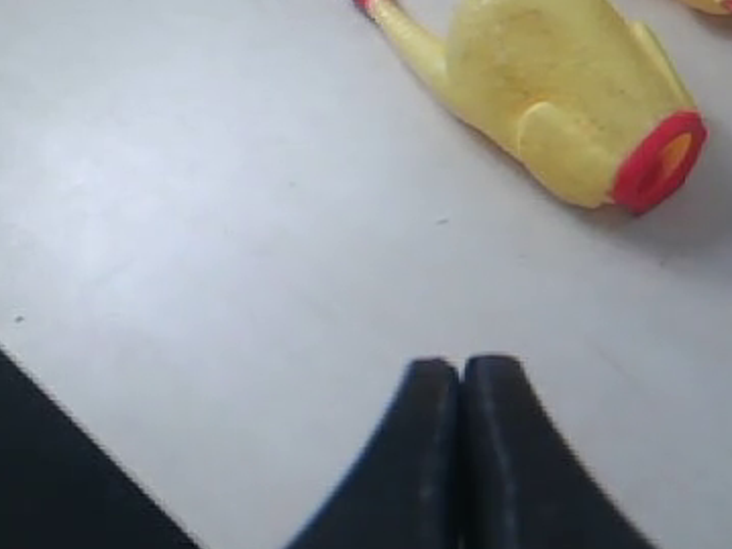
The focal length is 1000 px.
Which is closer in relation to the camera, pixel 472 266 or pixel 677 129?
pixel 677 129

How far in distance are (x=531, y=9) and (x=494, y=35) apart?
0.062ft

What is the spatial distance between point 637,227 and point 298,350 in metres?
0.153

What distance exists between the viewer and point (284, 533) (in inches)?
15.48

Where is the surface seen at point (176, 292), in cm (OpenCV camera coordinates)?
(-8.3, 0.7, 45.7)

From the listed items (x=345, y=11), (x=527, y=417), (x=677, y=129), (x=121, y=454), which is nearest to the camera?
(x=527, y=417)

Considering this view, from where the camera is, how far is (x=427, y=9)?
1.681ft

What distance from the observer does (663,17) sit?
0.477 meters

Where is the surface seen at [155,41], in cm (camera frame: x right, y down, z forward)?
(-11.3, -12.5, 54.3)

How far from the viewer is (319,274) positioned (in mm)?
446

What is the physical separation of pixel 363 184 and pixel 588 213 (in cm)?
10.5

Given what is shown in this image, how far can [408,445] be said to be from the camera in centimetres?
9.5

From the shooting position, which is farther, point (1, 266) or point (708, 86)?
point (1, 266)

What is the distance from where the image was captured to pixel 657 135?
387 mm

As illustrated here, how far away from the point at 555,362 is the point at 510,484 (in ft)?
1.050

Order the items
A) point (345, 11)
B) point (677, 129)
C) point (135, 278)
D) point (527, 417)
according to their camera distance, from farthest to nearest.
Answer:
point (345, 11), point (135, 278), point (677, 129), point (527, 417)

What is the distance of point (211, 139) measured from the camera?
1.635ft

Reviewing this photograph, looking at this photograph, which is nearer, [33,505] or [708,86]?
[708,86]

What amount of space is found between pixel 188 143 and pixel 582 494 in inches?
17.17

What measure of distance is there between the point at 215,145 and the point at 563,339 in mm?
200

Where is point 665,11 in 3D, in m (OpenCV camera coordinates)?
(0.148, -0.130, 0.479)

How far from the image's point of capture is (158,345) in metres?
0.446

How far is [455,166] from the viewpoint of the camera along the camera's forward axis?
18.10 inches
